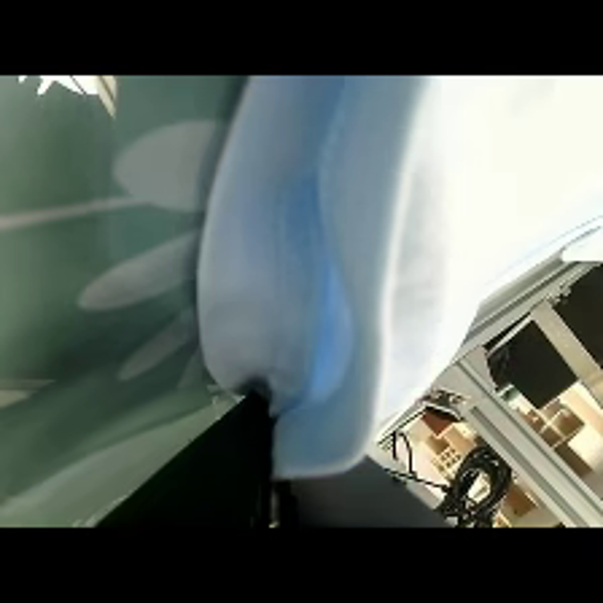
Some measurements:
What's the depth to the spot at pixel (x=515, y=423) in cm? 41.5
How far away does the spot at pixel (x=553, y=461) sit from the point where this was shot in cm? 41.9
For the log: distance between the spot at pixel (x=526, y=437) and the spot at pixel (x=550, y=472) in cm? 2.8
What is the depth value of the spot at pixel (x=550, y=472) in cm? 41.7
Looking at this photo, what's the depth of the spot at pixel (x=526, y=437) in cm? 41.5
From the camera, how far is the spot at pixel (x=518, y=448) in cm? 41.3
